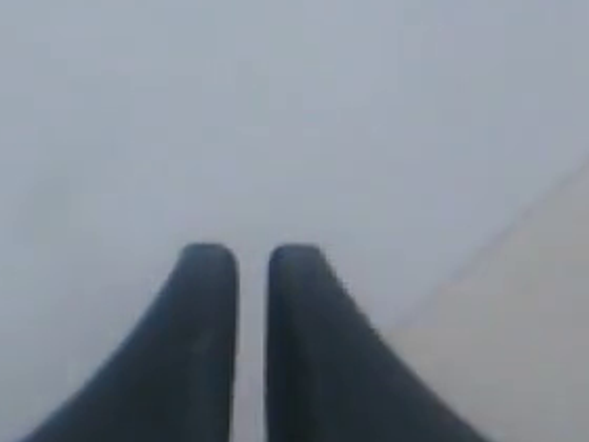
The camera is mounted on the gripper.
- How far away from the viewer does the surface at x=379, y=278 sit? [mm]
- About 695 millimetres.
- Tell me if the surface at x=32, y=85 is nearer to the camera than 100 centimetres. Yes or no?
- yes
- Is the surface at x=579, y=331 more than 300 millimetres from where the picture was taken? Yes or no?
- yes
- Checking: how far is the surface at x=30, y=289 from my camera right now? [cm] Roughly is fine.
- 50 centimetres from the camera.
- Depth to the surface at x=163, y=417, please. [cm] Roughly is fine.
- That's 9 centimetres.
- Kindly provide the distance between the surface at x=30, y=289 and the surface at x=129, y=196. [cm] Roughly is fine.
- ~6 centimetres
